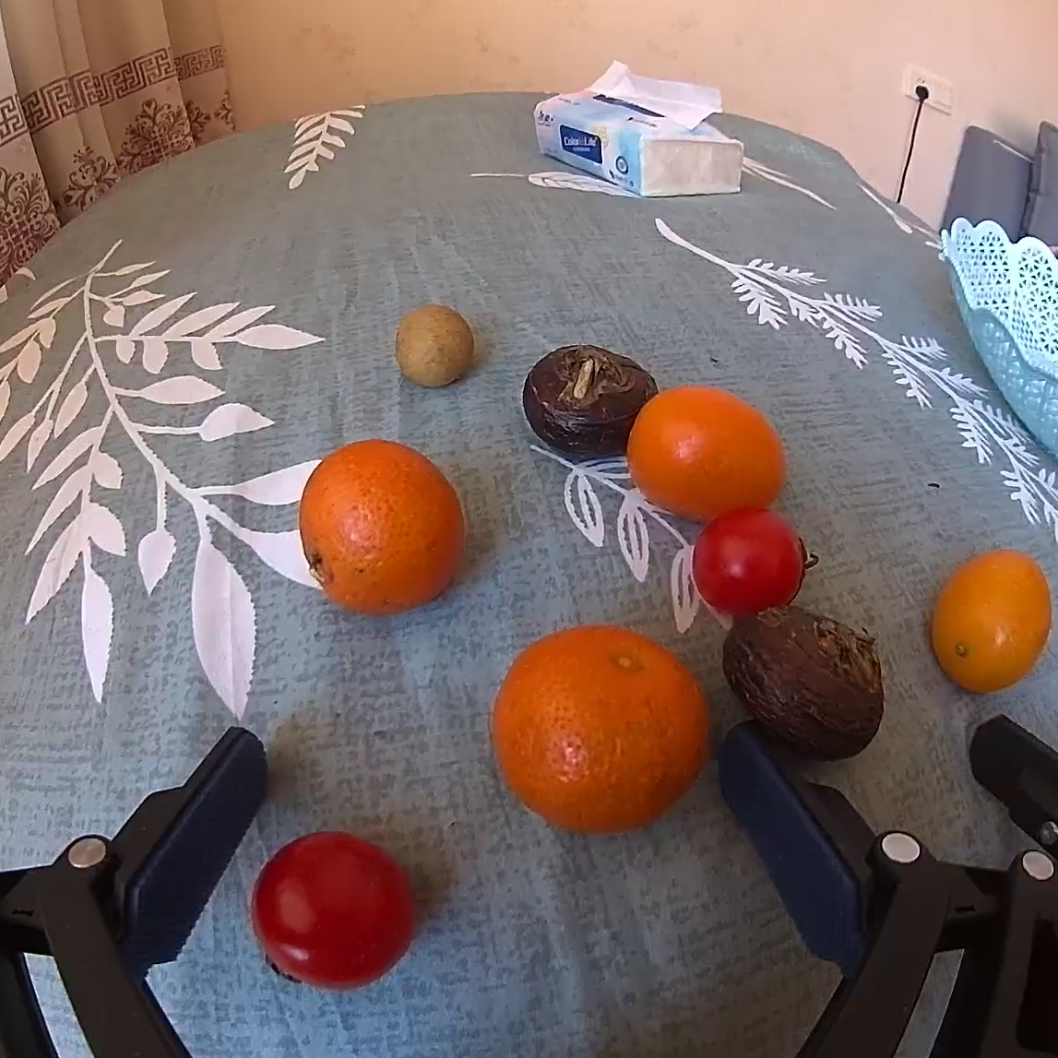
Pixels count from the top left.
Suppose a tracker confused the two and placed the round tomato at column 332, row 903 at the soft tissue pack at column 639, row 133's location. In the image, is its error toward the right or left?
Answer: Right.
Which direction, right or left from the camera's perspective, does the soft tissue pack at column 639, row 133 travel if someone pushes it directly toward the dimpled orange fruit at column 378, row 512?
Answer: Left.
With pixel x increasing to the right, is the image centre's x minus the round tomato at column 332, row 903's x-coordinate positive or negative?
Answer: Positive.
